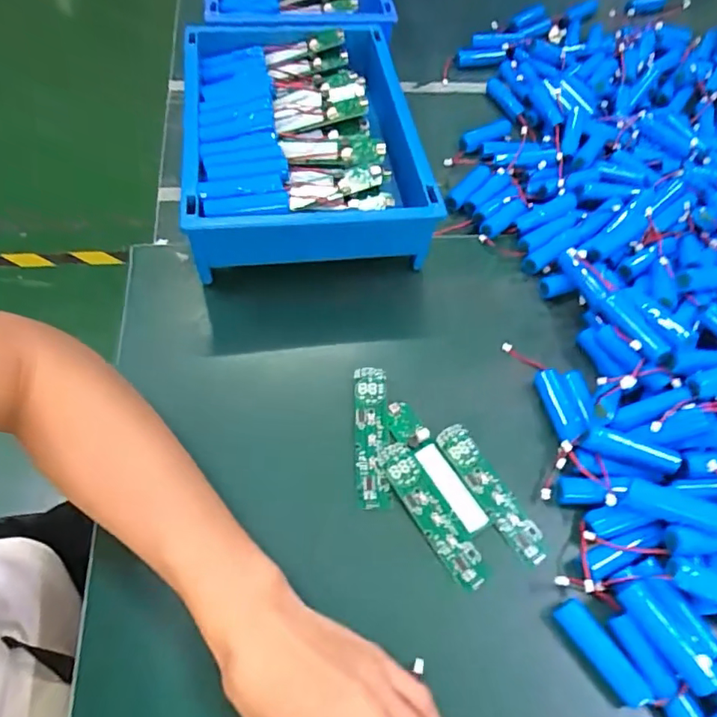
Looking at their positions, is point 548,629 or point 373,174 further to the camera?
point 373,174

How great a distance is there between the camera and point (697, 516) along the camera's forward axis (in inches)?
14.48

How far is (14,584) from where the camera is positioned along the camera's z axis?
0.419 meters

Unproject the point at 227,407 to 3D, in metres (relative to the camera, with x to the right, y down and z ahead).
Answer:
(-0.109, 0.041, 0.444)

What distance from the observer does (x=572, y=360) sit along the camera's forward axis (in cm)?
49.0

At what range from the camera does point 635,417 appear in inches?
16.57

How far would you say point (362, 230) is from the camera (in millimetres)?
443

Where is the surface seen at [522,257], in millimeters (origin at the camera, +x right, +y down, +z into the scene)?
(162, -99, 527)

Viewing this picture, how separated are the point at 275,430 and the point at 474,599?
192mm

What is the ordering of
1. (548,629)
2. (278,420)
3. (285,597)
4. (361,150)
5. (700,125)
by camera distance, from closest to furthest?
(285,597) → (548,629) → (278,420) → (361,150) → (700,125)

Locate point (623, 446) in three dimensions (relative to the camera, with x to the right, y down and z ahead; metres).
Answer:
(0.200, 0.066, 0.402)

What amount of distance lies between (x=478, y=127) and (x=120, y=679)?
0.624 metres

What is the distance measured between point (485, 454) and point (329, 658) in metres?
0.193

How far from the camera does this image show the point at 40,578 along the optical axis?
0.433 m

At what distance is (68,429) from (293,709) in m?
0.208

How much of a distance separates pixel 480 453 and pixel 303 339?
0.582 feet

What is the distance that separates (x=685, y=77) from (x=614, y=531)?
0.609 meters

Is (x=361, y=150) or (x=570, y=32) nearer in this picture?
(x=361, y=150)

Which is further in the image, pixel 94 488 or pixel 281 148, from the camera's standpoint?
pixel 281 148

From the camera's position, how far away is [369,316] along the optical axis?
0.483m

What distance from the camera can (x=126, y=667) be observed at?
0.338 meters

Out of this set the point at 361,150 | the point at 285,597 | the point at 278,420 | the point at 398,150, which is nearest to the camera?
the point at 285,597

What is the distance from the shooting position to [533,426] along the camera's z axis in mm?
448
